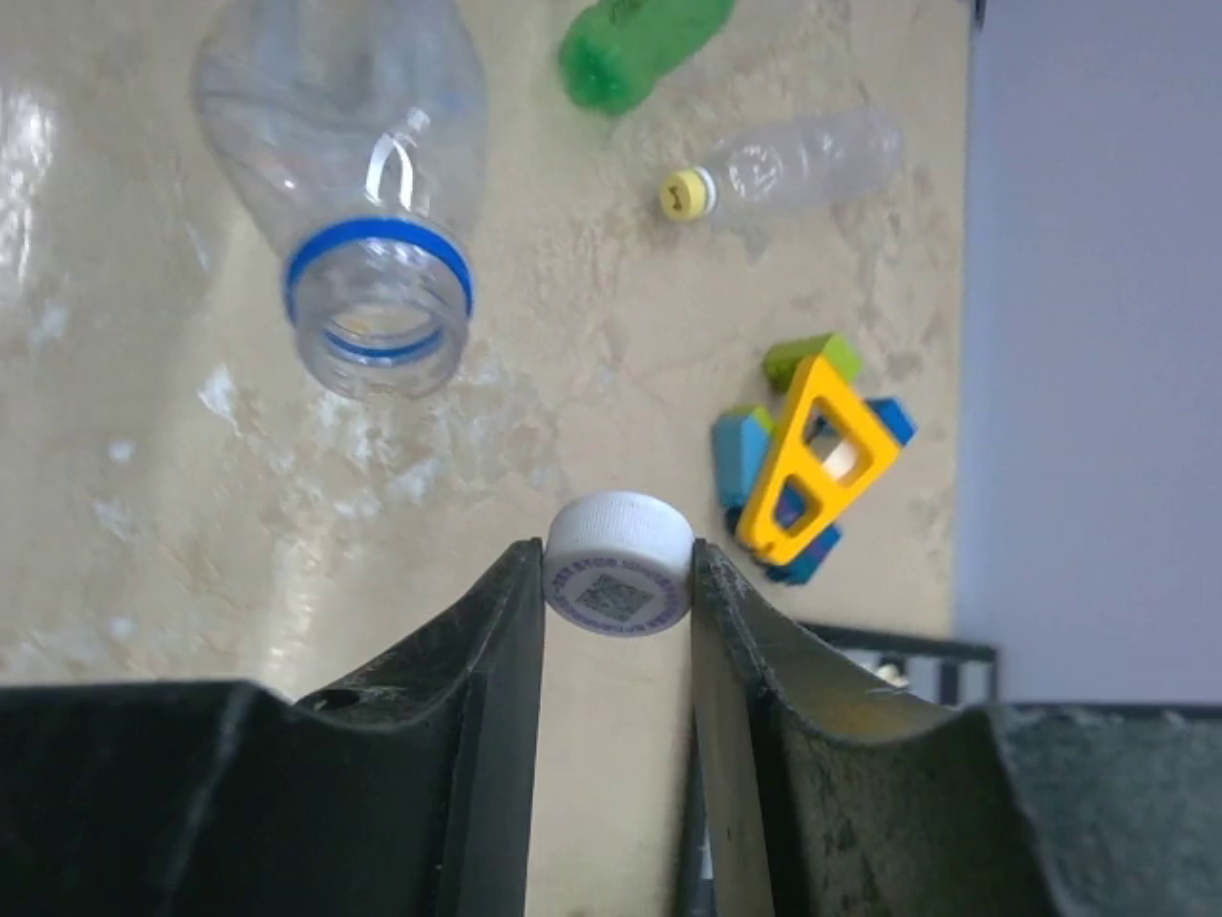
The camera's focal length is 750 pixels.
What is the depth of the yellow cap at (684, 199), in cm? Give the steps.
Actual span: about 2.9 cm
Opposite edges: (679, 170), (688, 219)
Span in pixels = sqrt((688 - 679)^2 + (219 - 170)^2) = 50 px
Depth = focal length * actual span / span in pixels = 750 * 2.9 / 50 = 43.5 cm
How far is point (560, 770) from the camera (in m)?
0.42
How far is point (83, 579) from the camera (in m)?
0.32
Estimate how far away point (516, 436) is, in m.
0.43
